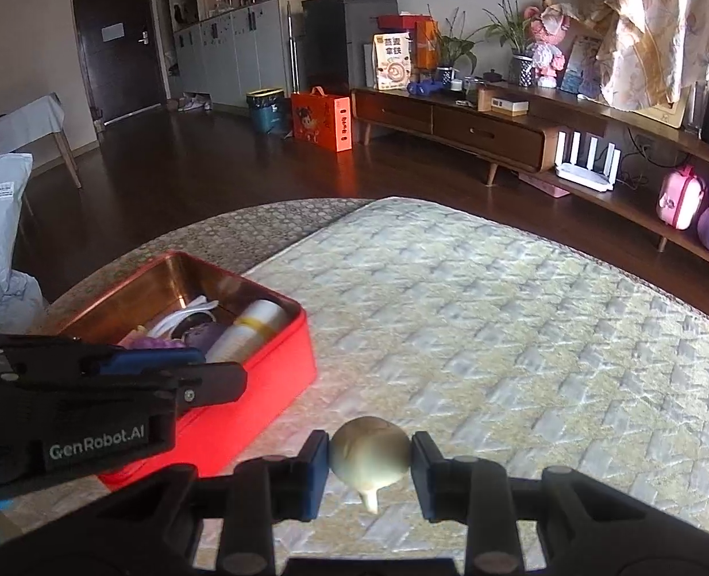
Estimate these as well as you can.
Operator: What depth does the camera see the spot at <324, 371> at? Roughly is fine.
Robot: 1ft
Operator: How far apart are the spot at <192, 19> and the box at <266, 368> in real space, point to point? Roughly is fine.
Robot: 16ft
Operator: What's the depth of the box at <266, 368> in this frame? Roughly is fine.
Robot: 1ft
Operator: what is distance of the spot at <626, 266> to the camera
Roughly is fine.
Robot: 4ft
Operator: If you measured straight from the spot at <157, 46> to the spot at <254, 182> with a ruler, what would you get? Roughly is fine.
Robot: 13ft
